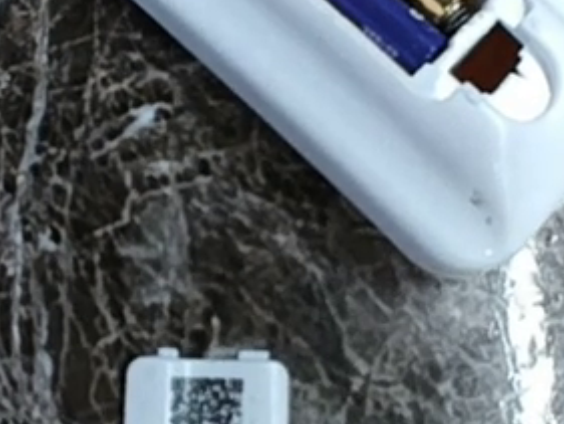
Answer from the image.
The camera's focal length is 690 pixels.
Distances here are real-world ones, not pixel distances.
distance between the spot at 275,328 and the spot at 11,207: 4.6 cm
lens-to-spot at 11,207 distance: 10.3 cm
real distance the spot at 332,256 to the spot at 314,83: 2.8 cm
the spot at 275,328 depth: 10.3 cm
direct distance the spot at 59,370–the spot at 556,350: 7.9 cm
